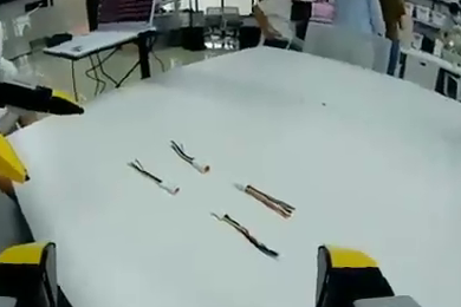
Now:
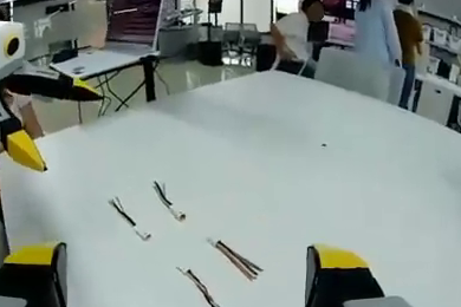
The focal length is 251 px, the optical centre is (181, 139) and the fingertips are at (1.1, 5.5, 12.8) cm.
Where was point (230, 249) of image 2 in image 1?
[260, 191]
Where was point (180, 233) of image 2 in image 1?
[206, 183]
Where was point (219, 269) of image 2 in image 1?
[253, 211]
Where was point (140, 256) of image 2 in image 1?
[170, 208]
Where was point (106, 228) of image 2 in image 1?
[131, 187]
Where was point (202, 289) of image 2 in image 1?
[243, 231]
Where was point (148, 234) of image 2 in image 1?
[176, 188]
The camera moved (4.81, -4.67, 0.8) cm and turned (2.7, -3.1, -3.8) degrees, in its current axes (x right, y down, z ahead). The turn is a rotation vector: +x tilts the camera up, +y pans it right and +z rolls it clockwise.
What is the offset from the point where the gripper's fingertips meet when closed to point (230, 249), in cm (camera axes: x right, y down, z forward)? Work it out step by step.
Same point in image 1: (260, 191)
Lens distortion: large, but it mostly cancels out here
Without the rotation = (260, 191) rotated by (-2.7, 3.1, 3.8) degrees = (272, 210)
Parallax in x = 272 − 230 = 42 px
Pixels from centre = 272 − 181 = 91 px
Depth = (focal length × move right − pixels from centre × move ahead) ÷ parallax = (251 × 4.81 − 91 × 0.8) ÷ 42 = (1207.31 − 72.8) ÷ 42 = 1134.51 ÷ 42 = 27.0 cm
Right of the camera ≈ 5.8 cm
Down from the camera ≈ 13.0 cm
Offset = (right, down, depth) − fingertips = (5.8, 13.0, 27.0) − (1.1, 5.5, 12.8) = (4.7, 7.5, 14.2) cm
Between the fingers? no
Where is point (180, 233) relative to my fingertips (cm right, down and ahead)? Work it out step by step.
Same point in image 1: (206, 183)
Lens distortion: small
Without the rotation = (206, 183) rotated by (-2.7, 3.1, 3.8) degrees = (217, 198)
Parallax in x = 217 − 180 = 37 px
Pixels from centre = 217 − 181 = 36 px
Depth = (focal length × move right − pixels from centre × move ahead) ÷ parallax = (251 × 4.81 − 36 × 0.8) ÷ 37 = (1207.31 − 28.8) ÷ 37 = 1178.51 ÷ 37 = 31.9 cm
Right of the camera ≈ -0.2 cm
Down from the camera ≈ 12.6 cm
Offset = (right, down, depth) − fingertips = (-0.2, 12.6, 31.9) − (1.1, 5.5, 12.8) = (-1.3, 7.1, 19.1) cm
Between the fingers? no
